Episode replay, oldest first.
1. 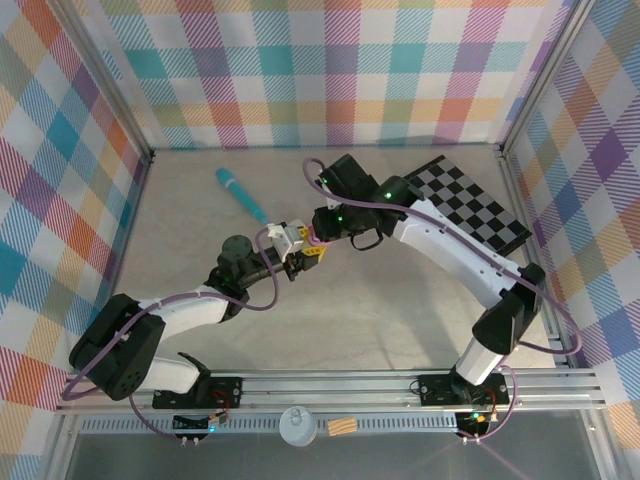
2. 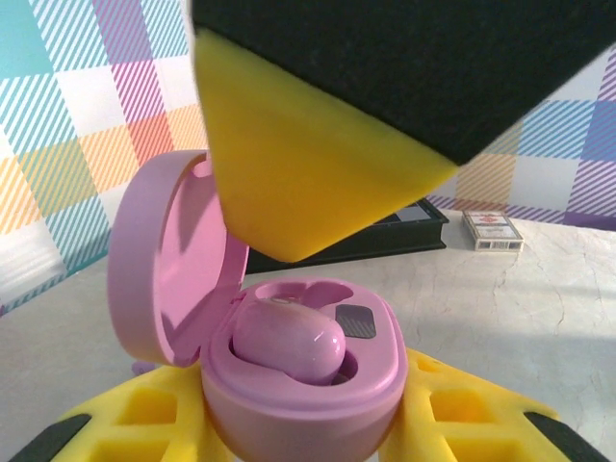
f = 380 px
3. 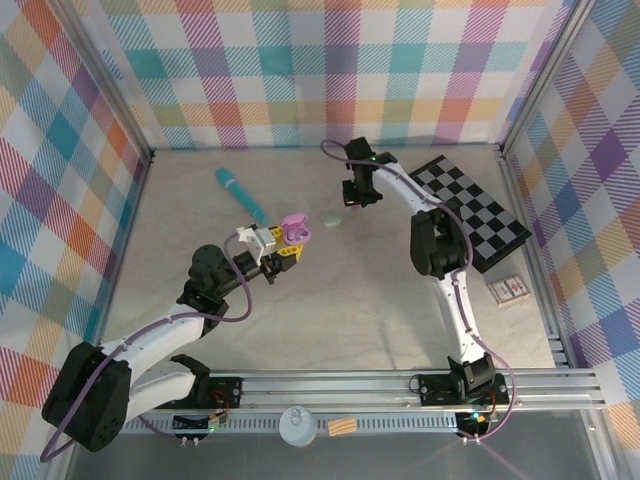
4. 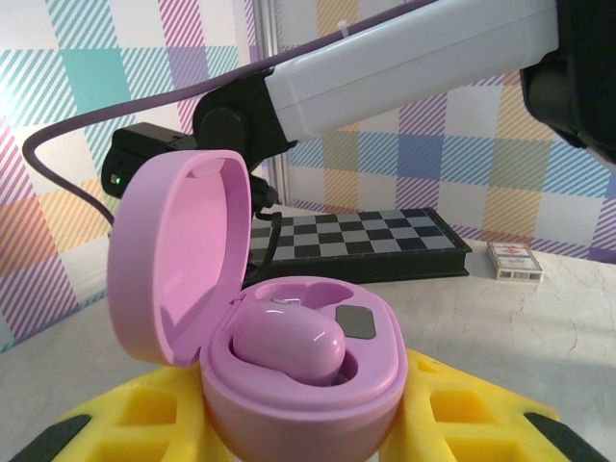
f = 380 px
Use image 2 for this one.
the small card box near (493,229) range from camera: 20.5 in
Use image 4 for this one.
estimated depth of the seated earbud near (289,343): 2.6 in
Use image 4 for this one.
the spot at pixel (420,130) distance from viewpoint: 28.7 in
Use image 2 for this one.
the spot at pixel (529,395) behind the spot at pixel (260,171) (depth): 10.2 in
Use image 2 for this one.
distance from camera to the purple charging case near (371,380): 2.4 in
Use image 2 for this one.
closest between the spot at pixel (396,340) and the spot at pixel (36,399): the spot at pixel (396,340)
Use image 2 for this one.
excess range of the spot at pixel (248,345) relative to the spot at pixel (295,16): 1.1 in
